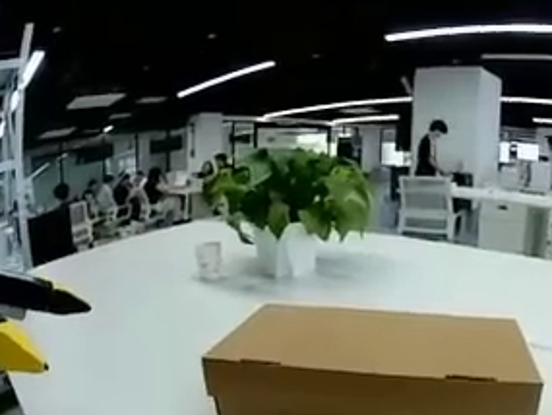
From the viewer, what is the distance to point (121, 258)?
4.619 feet

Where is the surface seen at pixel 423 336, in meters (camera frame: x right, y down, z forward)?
(0.139, 0.122, 0.357)

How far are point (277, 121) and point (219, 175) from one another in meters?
5.856

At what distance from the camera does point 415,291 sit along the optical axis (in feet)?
2.515

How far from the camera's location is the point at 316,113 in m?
6.421

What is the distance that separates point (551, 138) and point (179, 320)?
5961mm

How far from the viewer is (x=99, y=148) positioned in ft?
21.264

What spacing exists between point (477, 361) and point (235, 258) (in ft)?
3.060

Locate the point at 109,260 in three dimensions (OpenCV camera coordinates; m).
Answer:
(-0.607, 0.147, 1.393)

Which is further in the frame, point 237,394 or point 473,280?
point 473,280

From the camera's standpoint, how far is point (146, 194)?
20.968 ft

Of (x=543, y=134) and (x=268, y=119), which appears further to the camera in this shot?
(x=268, y=119)

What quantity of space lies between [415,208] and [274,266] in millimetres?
2772

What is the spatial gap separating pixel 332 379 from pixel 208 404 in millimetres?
201

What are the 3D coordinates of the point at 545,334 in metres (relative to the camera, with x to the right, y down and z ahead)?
(0.415, 0.184, 0.513)

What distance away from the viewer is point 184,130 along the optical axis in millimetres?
7073

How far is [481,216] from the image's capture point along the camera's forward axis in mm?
3034

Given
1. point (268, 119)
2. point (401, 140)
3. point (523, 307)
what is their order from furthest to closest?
point (268, 119) > point (401, 140) > point (523, 307)

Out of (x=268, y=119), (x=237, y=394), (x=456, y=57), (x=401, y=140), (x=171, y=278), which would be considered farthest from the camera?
(x=268, y=119)

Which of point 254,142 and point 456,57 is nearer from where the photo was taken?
point 456,57

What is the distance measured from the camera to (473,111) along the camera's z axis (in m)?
5.172

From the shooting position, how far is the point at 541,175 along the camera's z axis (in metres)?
4.808

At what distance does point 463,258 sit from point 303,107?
5652 millimetres
